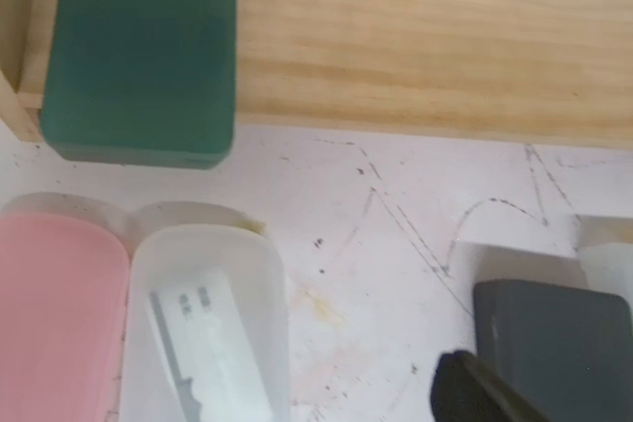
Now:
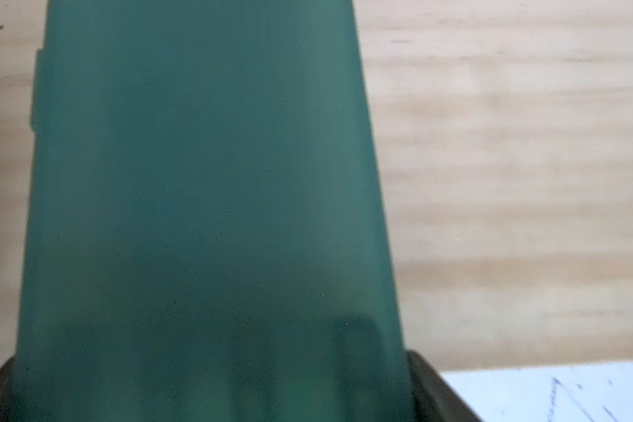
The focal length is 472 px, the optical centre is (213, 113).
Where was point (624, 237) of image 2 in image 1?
[402, 67]
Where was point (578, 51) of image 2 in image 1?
out of view
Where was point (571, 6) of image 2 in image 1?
out of view
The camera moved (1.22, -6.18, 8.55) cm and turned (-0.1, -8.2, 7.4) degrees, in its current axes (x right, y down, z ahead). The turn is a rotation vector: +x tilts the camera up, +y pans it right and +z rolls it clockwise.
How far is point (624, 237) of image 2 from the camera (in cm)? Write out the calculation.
Same point in image 1: (402, 67)
Lens distortion: small, but non-square pixels can throw off triangulation
Depth by eye ≈ 11.5 cm
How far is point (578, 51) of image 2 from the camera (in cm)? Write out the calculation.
Same point in image 1: out of view, so can't triangulate
Depth by eye ≈ 13.1 cm
